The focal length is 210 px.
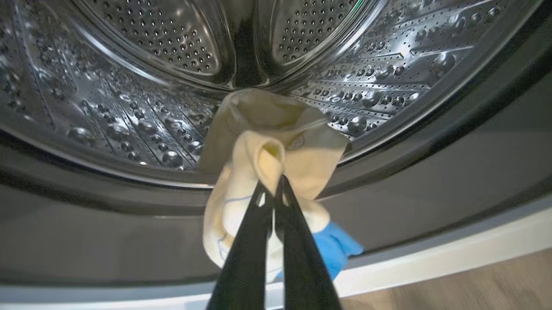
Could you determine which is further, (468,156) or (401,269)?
(401,269)

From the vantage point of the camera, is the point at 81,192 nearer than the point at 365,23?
Yes

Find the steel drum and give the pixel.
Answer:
(129, 99)

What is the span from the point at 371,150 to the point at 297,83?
0.789 ft

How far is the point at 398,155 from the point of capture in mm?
128

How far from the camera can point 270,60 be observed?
1.145ft

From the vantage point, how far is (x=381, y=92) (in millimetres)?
255

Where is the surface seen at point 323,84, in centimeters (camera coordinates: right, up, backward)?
(7.5, 10.3, -32.6)

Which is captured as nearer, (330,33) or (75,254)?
(75,254)

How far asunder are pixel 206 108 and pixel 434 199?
32.1cm

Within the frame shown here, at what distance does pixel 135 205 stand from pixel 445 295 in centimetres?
56.3

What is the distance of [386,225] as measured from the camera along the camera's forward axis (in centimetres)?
12.0

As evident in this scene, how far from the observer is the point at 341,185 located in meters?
0.148

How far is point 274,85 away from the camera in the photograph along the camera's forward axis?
36.8cm

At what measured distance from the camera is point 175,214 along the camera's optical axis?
0.161 m

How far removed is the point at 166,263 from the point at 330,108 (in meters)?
0.260

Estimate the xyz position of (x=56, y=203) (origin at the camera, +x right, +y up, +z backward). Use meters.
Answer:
(-0.138, -0.034, -0.127)

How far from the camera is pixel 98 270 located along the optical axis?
11.6 cm
